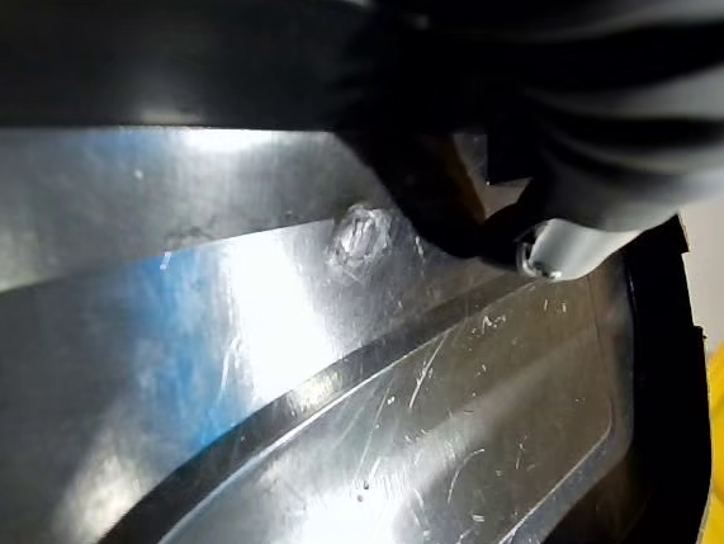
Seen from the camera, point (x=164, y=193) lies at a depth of 2.3in.
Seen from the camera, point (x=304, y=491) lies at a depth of 2.7in.
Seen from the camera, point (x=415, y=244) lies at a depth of 3.3in.
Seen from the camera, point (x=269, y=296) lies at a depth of 2.7in.
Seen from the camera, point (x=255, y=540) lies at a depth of 2.6in.
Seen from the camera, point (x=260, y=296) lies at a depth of 2.6in.
